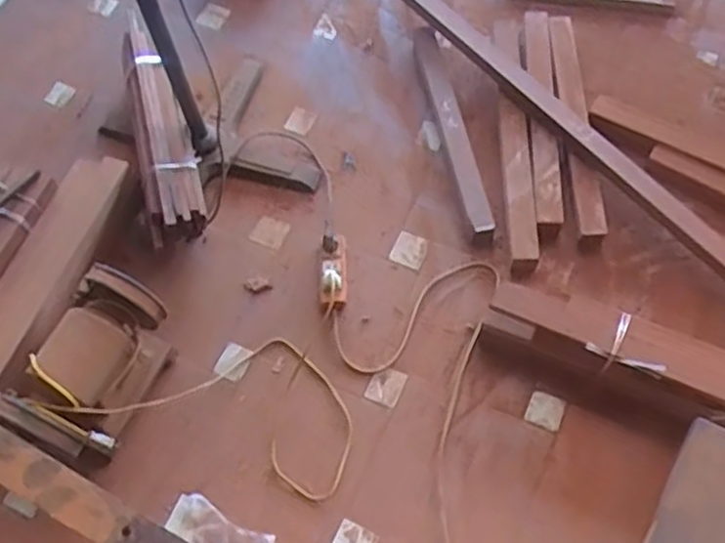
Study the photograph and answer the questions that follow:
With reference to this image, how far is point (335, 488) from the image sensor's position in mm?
1416

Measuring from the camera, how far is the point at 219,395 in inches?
58.34

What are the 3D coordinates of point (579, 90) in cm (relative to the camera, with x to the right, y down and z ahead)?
(50.8, -42.4, 174.7)

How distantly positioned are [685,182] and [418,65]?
682mm

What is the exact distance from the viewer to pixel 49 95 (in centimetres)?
185.5

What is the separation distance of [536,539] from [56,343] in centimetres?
92.7

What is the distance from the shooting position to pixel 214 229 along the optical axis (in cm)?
163.3

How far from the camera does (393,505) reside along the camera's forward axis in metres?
1.40

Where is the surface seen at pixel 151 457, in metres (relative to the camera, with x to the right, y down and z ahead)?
(-0.400, 0.353, 1.418)

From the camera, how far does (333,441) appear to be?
1441 millimetres

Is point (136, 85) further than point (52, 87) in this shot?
No

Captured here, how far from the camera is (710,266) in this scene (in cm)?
158.9

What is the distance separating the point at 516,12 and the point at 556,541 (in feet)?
4.22

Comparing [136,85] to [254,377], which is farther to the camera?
[136,85]

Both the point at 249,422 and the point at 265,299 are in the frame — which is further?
the point at 265,299

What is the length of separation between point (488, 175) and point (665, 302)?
1.529ft

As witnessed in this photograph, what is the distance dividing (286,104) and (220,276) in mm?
469

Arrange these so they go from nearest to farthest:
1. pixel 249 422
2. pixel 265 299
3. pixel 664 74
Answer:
1. pixel 249 422
2. pixel 265 299
3. pixel 664 74

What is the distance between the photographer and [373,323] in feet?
5.08

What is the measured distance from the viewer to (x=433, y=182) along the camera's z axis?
67.56 inches

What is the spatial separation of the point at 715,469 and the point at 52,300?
4.284ft

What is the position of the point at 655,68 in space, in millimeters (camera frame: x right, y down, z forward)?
(713, -494, 1820)

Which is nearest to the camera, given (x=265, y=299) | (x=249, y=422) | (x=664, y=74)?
(x=249, y=422)
